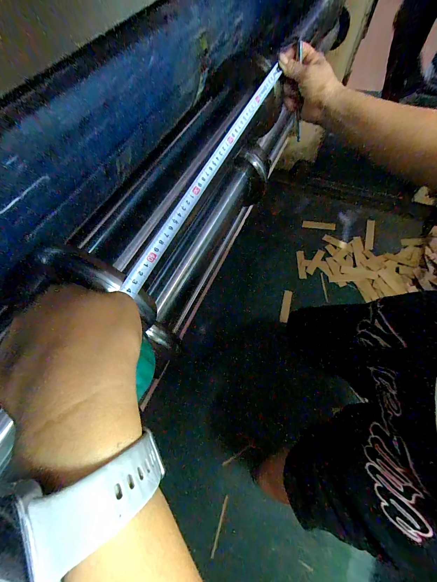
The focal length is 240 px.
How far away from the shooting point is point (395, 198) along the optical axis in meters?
1.232

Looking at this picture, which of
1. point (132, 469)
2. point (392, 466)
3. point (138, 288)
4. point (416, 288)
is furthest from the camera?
point (416, 288)

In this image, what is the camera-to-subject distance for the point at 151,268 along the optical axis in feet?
0.763

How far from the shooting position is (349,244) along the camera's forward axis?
1.327 m

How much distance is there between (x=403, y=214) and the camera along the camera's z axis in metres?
1.275

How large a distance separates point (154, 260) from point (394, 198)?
1467mm

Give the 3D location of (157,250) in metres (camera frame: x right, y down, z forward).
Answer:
(-0.062, -0.041, 0.239)

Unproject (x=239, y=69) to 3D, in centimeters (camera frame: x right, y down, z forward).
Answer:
(3.6, -38.4, 40.8)

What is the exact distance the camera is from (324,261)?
51.70 inches

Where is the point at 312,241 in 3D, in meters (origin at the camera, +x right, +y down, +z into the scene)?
(0.537, -0.281, 1.347)

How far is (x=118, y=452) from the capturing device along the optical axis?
91 millimetres

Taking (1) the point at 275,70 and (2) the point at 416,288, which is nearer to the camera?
(1) the point at 275,70

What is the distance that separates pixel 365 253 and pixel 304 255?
1.082 ft

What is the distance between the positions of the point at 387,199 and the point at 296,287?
0.649 m

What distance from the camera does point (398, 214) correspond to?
1.283 meters

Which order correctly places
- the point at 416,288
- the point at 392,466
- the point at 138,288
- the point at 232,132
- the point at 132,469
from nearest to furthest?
the point at 132,469, the point at 138,288, the point at 232,132, the point at 392,466, the point at 416,288

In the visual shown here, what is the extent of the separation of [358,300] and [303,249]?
1.300 ft

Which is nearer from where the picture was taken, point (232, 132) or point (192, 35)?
point (232, 132)

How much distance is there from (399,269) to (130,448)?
154.1cm

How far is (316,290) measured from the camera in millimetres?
1304

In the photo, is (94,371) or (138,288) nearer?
(94,371)

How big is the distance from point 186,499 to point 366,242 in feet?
4.622

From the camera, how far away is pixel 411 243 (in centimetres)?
126.9
